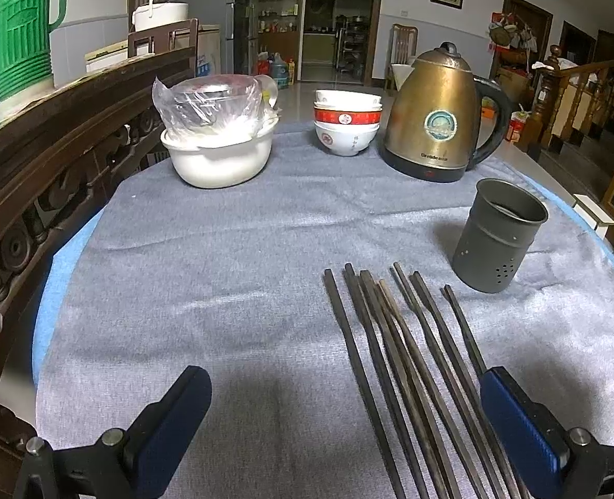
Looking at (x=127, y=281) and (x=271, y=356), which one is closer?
(x=271, y=356)

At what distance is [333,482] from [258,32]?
433.0 cm

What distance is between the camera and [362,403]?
0.215 metres

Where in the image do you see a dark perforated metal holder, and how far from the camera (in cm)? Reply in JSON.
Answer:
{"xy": [500, 243], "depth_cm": 25.9}

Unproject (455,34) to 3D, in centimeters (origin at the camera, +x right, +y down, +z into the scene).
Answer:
(198.4, -317.0, 344.1)

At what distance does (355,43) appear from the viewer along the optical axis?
4034mm

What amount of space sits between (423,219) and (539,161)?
114.63 inches

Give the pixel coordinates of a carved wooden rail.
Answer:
(8, 212)

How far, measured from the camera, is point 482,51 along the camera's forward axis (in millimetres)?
3535

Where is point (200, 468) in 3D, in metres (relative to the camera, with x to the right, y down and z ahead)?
(-0.079, 0.147, 0.173)

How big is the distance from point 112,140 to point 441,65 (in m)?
0.562

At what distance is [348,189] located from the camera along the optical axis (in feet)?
1.487

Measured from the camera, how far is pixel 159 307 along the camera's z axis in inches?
11.16

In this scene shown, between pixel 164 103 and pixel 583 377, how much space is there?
603 mm

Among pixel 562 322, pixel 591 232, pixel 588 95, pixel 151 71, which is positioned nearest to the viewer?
pixel 562 322

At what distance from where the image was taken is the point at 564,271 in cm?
32.6

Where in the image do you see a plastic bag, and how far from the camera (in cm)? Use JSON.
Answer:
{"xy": [213, 111], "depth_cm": 37.5}

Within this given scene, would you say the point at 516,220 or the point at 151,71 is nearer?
the point at 516,220

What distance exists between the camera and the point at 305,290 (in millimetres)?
302

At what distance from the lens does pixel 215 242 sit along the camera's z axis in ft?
1.180

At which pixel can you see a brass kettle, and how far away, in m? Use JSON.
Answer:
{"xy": [440, 124], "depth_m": 0.430}
